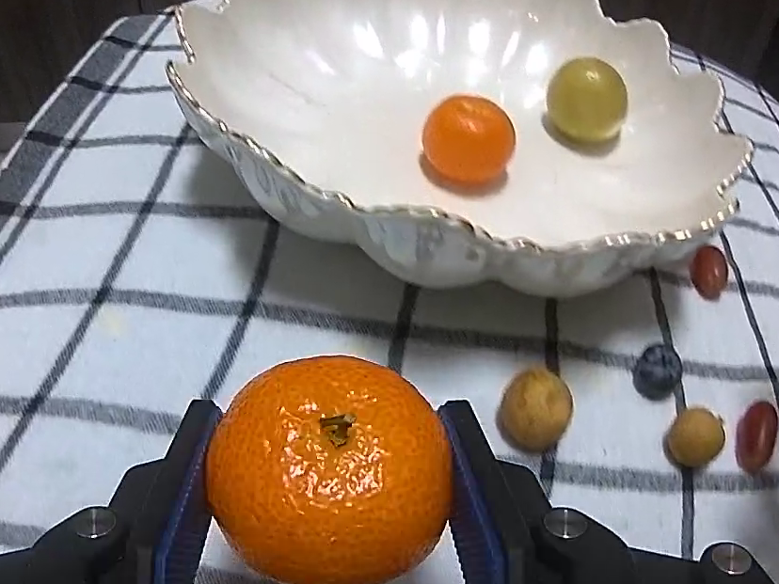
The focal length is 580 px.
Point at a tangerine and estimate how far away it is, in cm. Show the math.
Location: (468, 134)
Endpoints: (425, 123), (511, 156)
Size in pixels = √((511 - 425)² + (156 - 123)²) = 92 px
Real size ≈ 4.2 cm
Distance = focal length × real size / size in pixels = 580 × 4.2 / 92 = 26.5 cm
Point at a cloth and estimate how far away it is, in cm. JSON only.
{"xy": [112, 283], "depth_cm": 22.7}
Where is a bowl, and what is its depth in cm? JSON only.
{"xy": [311, 79], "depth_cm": 31.9}
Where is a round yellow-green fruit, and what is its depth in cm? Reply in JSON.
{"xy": [588, 92], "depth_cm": 27.5}
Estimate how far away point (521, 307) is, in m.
0.232
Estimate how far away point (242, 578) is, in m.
0.154
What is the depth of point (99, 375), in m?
0.199
